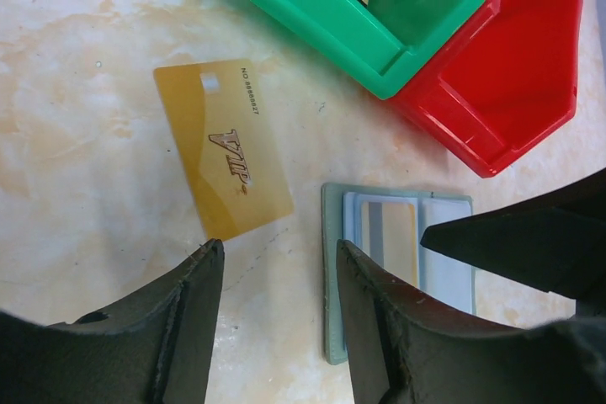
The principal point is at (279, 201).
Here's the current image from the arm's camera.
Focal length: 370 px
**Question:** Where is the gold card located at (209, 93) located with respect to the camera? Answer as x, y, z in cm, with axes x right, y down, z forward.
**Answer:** (-3.4, -5.3, 17.8)

